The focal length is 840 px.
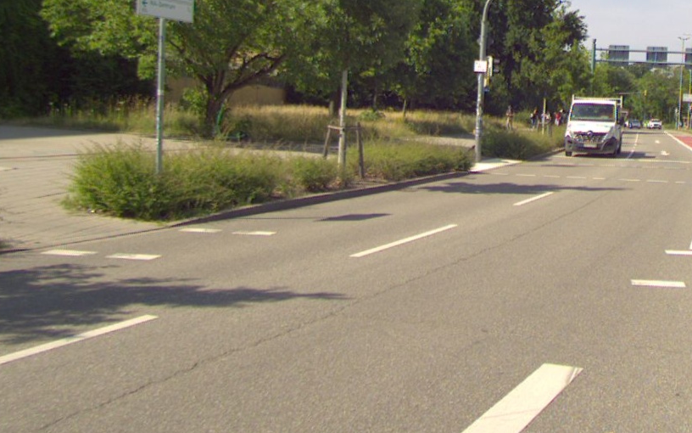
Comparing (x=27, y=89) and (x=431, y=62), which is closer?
(x=27, y=89)

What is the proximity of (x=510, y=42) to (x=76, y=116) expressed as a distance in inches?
2096

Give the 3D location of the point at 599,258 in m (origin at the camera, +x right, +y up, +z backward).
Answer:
(2.68, -0.44, -8.68)

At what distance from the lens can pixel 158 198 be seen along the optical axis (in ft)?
38.5

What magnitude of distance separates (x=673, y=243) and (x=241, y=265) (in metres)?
5.12

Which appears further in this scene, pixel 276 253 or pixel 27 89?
pixel 27 89

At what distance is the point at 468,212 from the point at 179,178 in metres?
4.24

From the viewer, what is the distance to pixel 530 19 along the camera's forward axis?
76.2 meters

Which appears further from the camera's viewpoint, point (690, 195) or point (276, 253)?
point (690, 195)

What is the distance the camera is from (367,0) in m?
15.9

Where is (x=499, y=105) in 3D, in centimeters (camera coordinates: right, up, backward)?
(1337, 919, -7188)

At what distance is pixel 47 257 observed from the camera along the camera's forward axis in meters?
8.85

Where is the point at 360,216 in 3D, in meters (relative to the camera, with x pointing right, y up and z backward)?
(0.25, 0.00, -12.38)

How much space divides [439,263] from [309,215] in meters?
4.27

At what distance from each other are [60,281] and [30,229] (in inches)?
117

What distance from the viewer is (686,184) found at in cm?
1868

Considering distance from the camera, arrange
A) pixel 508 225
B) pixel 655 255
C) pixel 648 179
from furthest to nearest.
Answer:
1. pixel 648 179
2. pixel 508 225
3. pixel 655 255

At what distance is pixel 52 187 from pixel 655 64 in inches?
2479

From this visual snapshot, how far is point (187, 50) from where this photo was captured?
29242 millimetres

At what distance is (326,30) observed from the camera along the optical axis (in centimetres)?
1606

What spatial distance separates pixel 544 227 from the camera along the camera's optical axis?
11171 mm

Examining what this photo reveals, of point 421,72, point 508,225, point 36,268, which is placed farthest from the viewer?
point 421,72

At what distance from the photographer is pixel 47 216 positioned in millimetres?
11308
